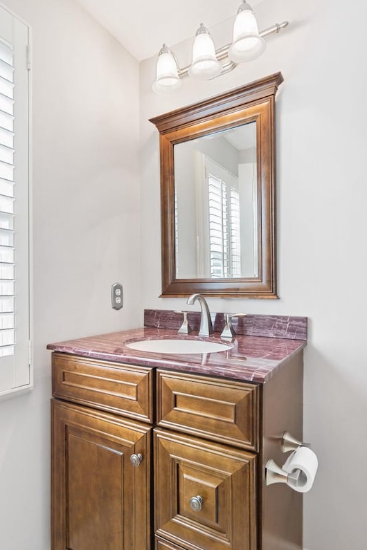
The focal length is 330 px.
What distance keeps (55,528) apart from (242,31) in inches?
80.0

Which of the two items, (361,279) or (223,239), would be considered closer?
(361,279)

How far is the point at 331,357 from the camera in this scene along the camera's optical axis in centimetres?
125

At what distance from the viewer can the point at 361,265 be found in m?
1.20

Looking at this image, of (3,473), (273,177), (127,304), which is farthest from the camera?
(127,304)

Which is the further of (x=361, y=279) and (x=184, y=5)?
(x=184, y=5)

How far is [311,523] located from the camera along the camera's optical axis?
1262 mm

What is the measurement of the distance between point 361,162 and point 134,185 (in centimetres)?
110

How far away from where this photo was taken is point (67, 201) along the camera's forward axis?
1432 mm

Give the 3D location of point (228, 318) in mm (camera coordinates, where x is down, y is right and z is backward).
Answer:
(189, 193, -1392)

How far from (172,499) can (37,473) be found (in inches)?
24.6

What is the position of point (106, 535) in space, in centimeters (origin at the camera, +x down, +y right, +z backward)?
(88, -26, -108)

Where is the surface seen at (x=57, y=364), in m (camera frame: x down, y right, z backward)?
(0.35, -0.49, -1.26)

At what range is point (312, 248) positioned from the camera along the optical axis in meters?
1.30

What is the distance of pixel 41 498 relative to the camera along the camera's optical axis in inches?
49.4

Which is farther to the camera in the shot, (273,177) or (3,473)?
(273,177)

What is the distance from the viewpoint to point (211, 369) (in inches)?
34.3

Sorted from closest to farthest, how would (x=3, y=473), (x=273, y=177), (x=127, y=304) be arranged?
(x=3, y=473), (x=273, y=177), (x=127, y=304)

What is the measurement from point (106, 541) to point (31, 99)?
5.26 ft

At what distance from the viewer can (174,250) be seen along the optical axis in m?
1.68

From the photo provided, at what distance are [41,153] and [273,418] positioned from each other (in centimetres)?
128

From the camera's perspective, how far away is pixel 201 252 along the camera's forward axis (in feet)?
5.24

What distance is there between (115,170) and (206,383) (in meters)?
1.22
